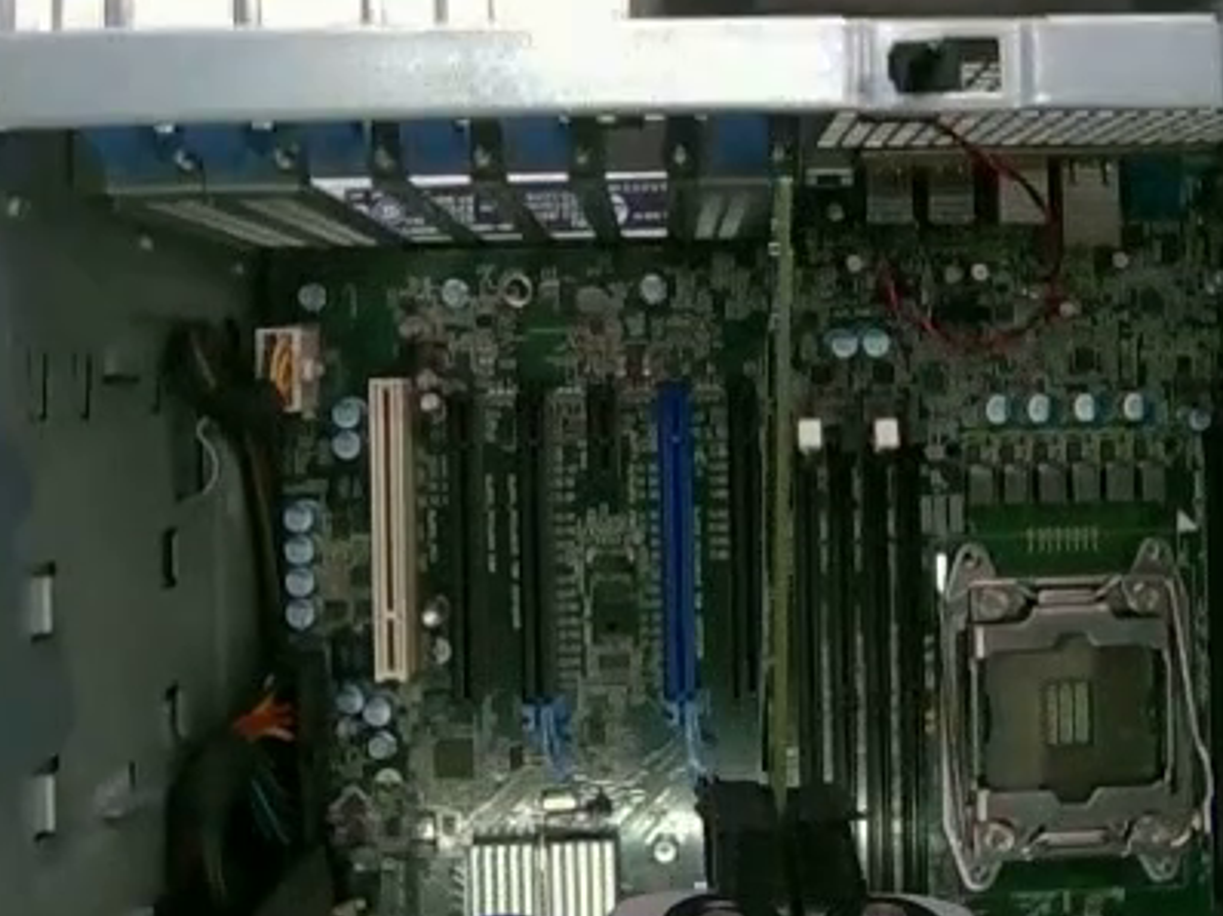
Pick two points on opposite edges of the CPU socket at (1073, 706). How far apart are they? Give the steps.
Physical span ≈ 8.2 cm
Opposite edges: (1069, 579), (1079, 855)
Span in pixels = √((1079 − 1069)² + (855 − 579)²) = 276 px
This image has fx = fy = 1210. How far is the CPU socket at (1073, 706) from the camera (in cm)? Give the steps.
Depth = focal length × physical span ÷ span in pixels = 1210 × 8.2 ÷ 276 = 35.9 cm
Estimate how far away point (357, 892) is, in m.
0.35
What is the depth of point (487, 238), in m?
0.34
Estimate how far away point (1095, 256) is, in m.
0.36
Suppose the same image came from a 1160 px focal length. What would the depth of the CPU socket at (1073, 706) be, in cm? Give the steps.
Depth = focal length × physical span ÷ span in pixels = 1160 × 8.2 ÷ 276 = 34.5 cm
